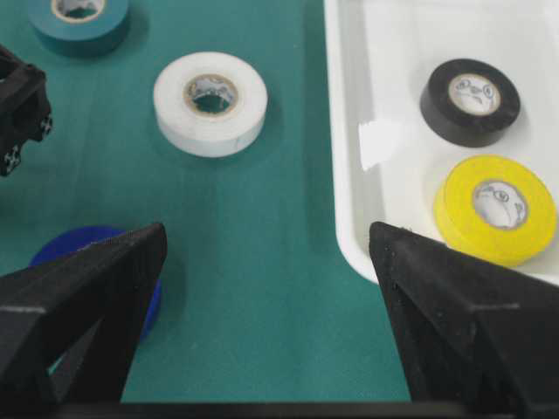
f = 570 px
Question: Give me the range from the camera to the yellow tape roll seen at (495, 213). Answer in meters. Round it.
Answer: 0.37 m

Question: Measure the width of the white roll seen at (214, 133) from the image. Answer in meters. Round it.
Answer: 0.07 m

Question: distance the yellow tape roll seen at (495, 213) and the teal tape roll seen at (74, 28)
Answer in meters. Round it.
Answer: 0.31 m

Question: How far off is the white roll seen at (214, 133) from the green cloth seen at (268, 318) in meters? Round it.
Answer: 0.12 m

